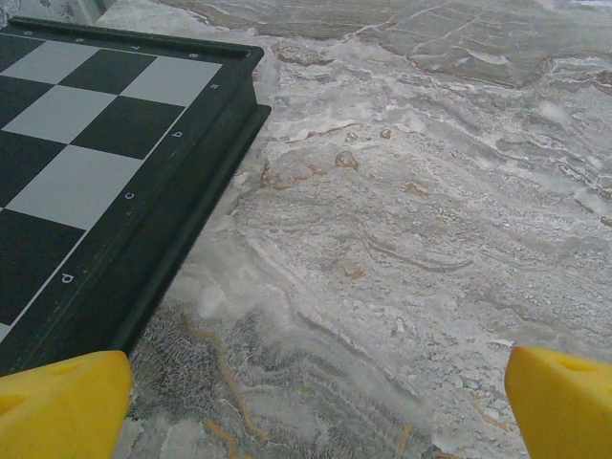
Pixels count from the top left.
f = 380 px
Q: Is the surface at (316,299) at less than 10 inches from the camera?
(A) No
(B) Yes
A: B
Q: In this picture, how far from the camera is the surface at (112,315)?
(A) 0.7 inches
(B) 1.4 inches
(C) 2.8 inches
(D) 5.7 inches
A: D
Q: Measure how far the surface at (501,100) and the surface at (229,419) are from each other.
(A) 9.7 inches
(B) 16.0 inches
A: A
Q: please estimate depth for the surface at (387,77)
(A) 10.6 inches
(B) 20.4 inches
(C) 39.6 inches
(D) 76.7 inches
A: A
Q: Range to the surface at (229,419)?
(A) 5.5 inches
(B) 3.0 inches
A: A
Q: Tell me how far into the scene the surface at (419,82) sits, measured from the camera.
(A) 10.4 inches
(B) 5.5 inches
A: A
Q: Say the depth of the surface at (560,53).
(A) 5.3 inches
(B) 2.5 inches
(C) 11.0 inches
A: C
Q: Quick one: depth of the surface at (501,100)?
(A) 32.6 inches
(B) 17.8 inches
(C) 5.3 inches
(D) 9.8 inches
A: D
